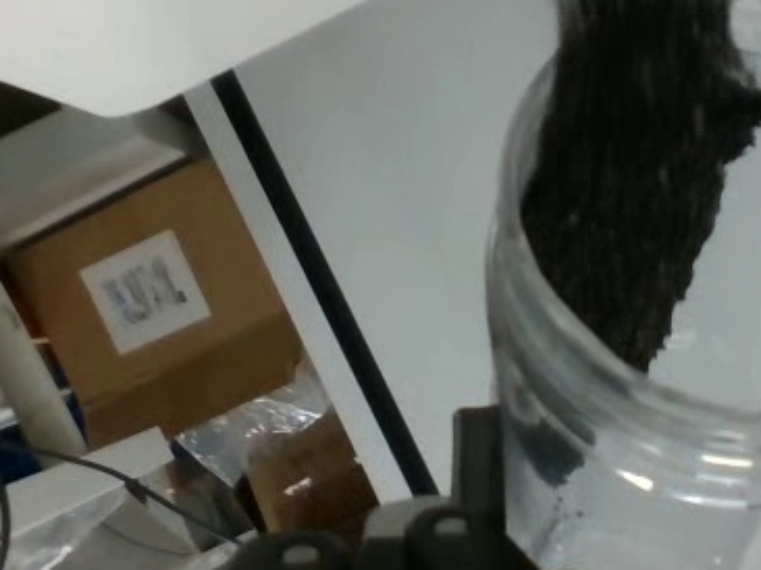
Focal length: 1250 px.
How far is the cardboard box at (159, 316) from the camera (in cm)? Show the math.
Physical span ~ 23.3 cm
Edge pixels: (106, 207), (208, 417)
Span in the image = sqrt((208 - 106)**2 + (417 - 207)**2) = 233 px
Depth = focal length * physical span / span in the image = 1250 * 23.3 / 233 = 125.0 cm
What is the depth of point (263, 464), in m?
1.707
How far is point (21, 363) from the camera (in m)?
1.048
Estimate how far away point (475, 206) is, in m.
1.050
